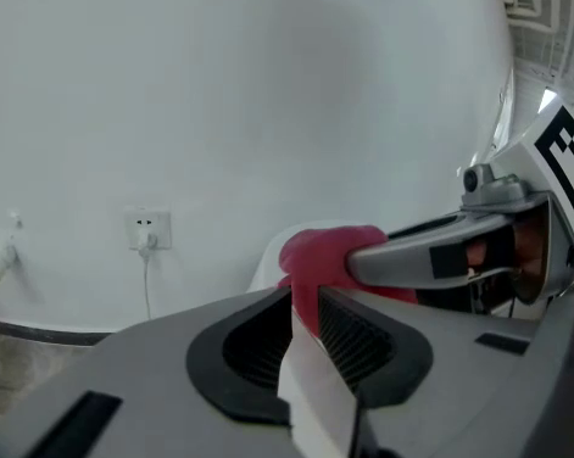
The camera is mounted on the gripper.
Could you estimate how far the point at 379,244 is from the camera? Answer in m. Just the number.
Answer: 0.12
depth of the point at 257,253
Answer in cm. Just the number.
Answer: 44
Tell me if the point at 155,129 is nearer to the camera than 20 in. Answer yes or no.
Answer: yes
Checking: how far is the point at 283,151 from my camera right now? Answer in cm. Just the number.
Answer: 33
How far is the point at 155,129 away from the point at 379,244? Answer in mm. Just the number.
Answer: 322
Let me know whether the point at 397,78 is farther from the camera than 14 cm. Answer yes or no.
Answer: yes
